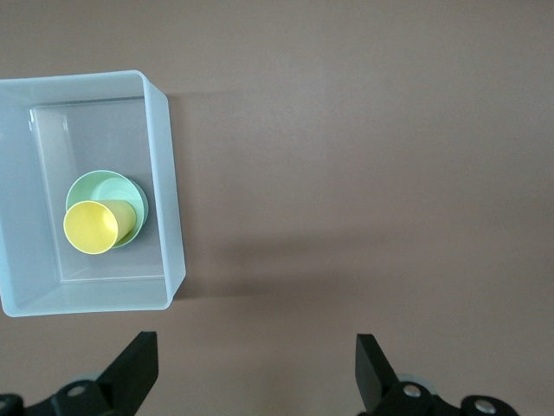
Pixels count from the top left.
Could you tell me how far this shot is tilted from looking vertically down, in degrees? Approximately 8 deg.
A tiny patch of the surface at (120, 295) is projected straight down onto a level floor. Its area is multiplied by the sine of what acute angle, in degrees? Approximately 3 deg.
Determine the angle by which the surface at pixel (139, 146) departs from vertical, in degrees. Approximately 89 deg.
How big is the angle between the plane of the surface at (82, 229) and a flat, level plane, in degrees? Approximately 33 deg.
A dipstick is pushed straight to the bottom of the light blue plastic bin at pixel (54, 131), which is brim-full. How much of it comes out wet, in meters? Approximately 0.098 meters.
